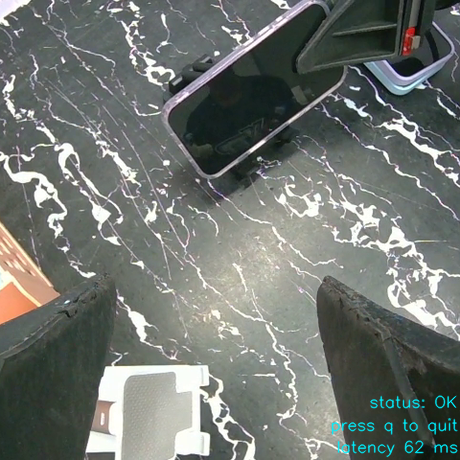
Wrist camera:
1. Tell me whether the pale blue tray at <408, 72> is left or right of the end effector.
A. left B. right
B
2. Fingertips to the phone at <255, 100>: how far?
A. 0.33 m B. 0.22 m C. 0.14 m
B
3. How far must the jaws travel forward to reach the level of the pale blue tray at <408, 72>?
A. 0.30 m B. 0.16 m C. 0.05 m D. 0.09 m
A
